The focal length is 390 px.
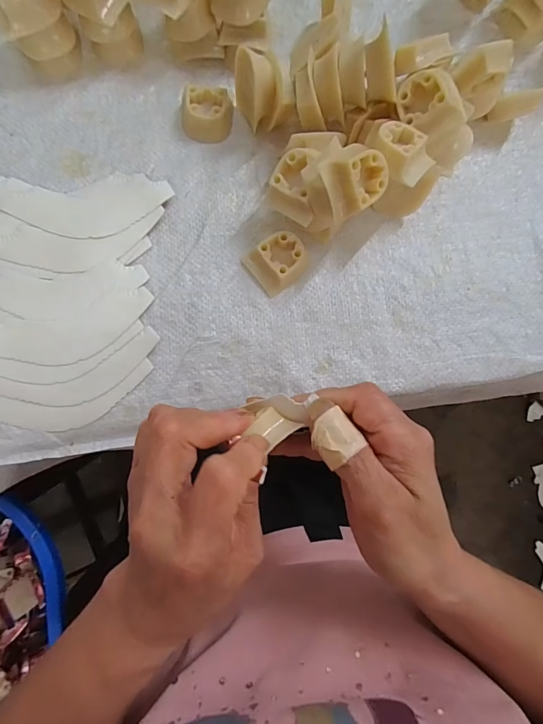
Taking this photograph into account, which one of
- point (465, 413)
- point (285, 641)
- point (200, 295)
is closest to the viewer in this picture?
point (285, 641)

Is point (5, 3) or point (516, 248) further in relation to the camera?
point (516, 248)

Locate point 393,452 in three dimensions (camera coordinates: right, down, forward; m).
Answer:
(0.057, 0.042, 0.181)

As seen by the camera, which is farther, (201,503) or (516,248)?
(516,248)

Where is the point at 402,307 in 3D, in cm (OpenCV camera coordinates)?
(10.2, -4.3, 30.3)

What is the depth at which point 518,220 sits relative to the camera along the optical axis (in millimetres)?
321

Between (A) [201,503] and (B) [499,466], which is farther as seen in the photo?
(B) [499,466]

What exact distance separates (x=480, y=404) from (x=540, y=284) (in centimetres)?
80.0

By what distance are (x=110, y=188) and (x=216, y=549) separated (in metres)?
0.264

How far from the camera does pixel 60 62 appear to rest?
11.81 inches

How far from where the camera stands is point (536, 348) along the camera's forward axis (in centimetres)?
30.8

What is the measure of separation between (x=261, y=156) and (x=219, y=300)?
4.78 inches

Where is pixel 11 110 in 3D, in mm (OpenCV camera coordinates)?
(-194, -187, 290)

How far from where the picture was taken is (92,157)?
294 millimetres

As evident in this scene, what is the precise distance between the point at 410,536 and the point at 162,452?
0.381 ft

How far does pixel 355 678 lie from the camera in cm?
21.4

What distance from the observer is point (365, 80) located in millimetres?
260

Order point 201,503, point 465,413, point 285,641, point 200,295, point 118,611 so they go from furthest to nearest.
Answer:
point 465,413
point 200,295
point 285,641
point 118,611
point 201,503

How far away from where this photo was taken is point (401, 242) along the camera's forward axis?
311 mm

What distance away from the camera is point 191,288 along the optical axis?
28.8 cm

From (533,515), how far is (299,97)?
1.183m

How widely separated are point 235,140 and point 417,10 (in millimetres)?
204

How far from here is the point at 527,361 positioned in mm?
306
